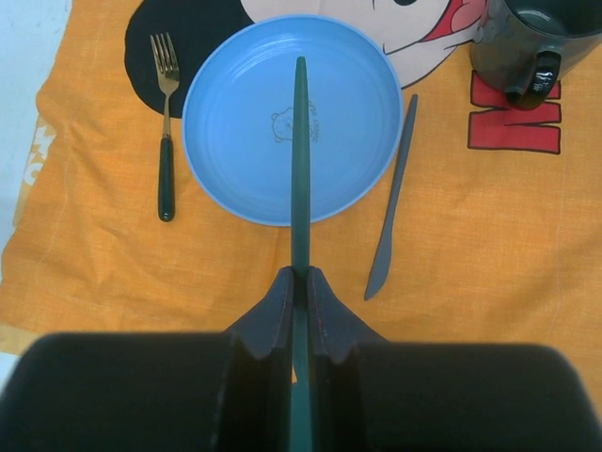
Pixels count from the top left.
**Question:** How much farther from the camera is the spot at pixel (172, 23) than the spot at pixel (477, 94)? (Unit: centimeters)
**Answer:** 6.6 centimeters

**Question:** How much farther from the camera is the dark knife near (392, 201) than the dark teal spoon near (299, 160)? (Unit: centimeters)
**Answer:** 18.1 centimeters

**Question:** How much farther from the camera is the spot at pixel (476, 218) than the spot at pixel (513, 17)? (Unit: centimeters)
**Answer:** 5.7 centimeters

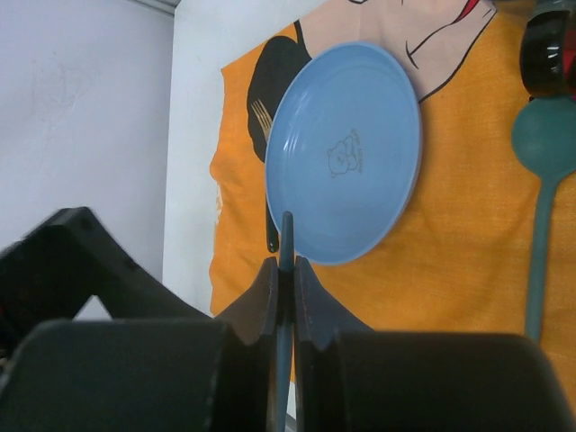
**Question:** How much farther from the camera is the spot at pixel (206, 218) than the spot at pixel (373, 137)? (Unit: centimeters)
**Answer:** 29.8 centimeters

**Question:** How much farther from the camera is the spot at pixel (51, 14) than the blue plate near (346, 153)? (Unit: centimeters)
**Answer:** 36.9 centimeters

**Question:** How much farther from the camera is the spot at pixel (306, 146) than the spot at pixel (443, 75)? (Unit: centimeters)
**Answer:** 12.8 centimeters

